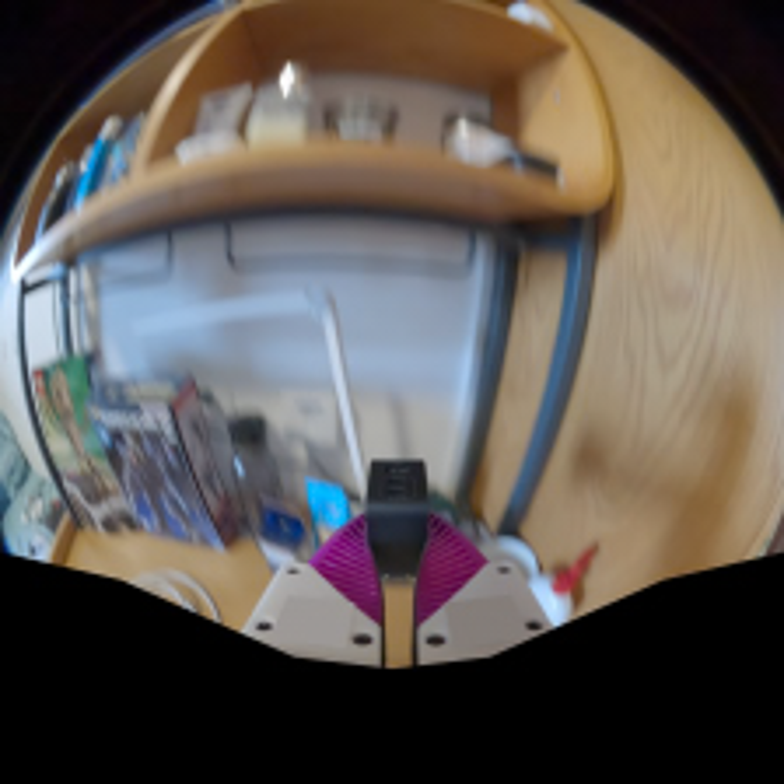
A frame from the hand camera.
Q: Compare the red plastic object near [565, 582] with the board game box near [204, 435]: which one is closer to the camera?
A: The red plastic object.
